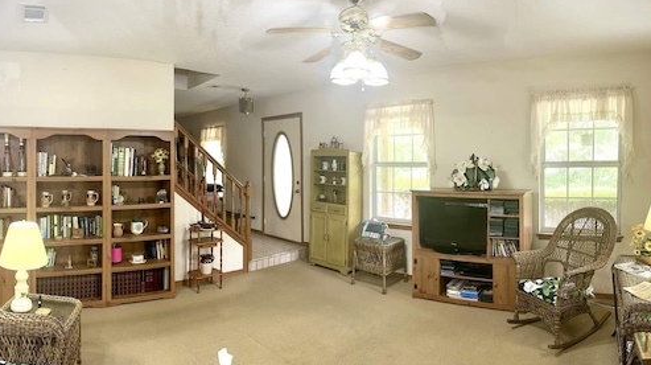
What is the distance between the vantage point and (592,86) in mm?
4591

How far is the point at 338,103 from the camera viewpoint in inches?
244

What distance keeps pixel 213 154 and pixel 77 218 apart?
449 centimetres

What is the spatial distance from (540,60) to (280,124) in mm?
3734

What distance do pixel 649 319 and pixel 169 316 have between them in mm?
3651

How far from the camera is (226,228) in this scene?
5578 mm

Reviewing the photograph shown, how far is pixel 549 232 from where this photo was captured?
191 inches

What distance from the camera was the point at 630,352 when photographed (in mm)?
2970

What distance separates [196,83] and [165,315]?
3179 mm

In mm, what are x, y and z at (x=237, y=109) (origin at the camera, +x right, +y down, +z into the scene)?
(-1603, -1314, 8216)

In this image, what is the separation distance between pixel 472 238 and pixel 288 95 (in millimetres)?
3582

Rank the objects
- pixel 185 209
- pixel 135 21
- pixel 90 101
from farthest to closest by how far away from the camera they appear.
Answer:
pixel 185 209, pixel 90 101, pixel 135 21

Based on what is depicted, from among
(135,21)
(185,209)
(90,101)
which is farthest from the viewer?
(185,209)

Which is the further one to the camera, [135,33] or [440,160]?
[440,160]

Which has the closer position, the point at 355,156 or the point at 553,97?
the point at 553,97

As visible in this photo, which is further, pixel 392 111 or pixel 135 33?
pixel 392 111

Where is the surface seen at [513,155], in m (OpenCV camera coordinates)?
(1.97, -0.28, 4.95)

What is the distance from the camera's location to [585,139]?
473 centimetres

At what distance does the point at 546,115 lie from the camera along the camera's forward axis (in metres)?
4.75

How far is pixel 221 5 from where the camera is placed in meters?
3.10

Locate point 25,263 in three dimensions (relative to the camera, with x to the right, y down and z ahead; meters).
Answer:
(-1.72, 0.47, 2.52)

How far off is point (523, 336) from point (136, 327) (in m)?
3.29

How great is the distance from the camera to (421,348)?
3.55m
